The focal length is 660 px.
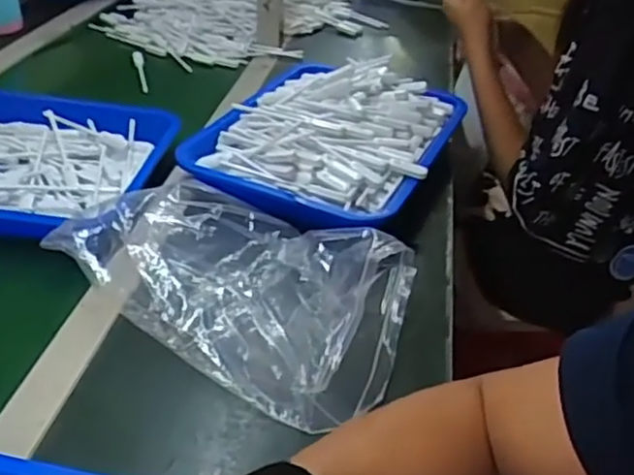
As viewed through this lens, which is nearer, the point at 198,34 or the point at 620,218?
the point at 620,218

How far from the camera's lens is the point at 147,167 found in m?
0.782

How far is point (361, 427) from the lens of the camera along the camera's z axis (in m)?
0.391

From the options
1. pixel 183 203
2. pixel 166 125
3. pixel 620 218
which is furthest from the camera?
pixel 620 218

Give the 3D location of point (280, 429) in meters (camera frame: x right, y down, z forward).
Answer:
(-0.028, 0.147, 0.505)

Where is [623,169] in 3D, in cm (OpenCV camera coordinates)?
(39.4, -8.8, 85.0)

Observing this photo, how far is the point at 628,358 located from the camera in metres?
0.322

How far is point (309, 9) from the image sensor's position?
1336 mm

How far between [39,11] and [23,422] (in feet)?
2.930

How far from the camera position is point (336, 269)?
2.019 ft

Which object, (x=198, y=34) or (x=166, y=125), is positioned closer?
(x=166, y=125)

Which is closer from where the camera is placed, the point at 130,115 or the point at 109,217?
the point at 109,217

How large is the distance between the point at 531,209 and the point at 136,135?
0.531 meters

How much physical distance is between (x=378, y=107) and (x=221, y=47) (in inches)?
16.41

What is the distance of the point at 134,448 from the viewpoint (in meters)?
0.474

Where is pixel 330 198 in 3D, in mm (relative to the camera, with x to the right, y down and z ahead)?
(14, -42, 700)

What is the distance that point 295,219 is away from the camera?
70.0 cm

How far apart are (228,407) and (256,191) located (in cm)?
26.4

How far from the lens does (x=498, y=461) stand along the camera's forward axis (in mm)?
397

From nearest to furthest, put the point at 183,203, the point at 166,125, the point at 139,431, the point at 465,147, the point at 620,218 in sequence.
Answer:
the point at 139,431, the point at 183,203, the point at 166,125, the point at 620,218, the point at 465,147

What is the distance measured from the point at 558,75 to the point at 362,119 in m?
0.314

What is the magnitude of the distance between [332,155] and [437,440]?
422mm

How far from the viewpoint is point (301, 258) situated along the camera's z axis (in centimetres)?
65.9
